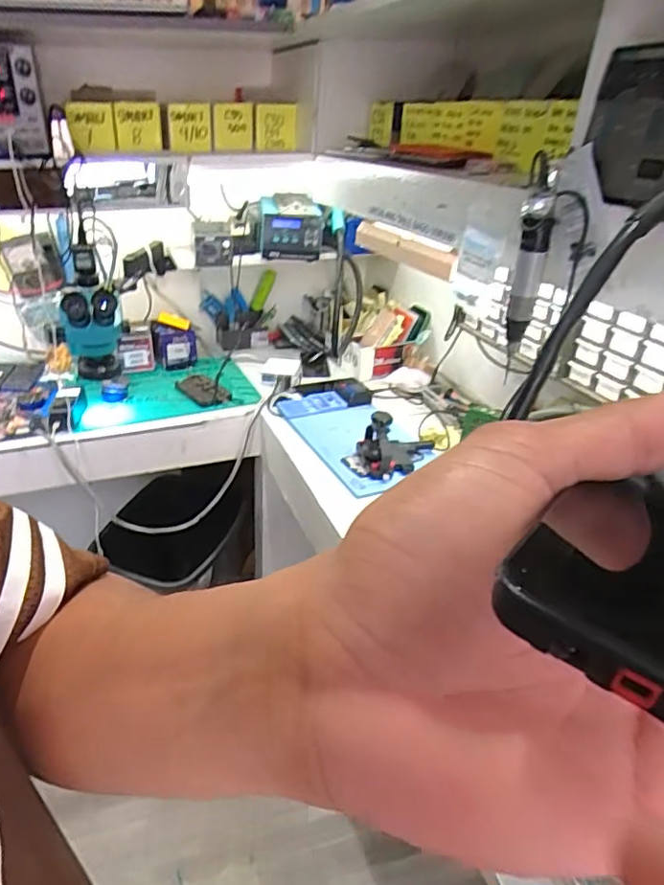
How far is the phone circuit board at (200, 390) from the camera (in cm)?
141.9
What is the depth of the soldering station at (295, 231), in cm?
143.1
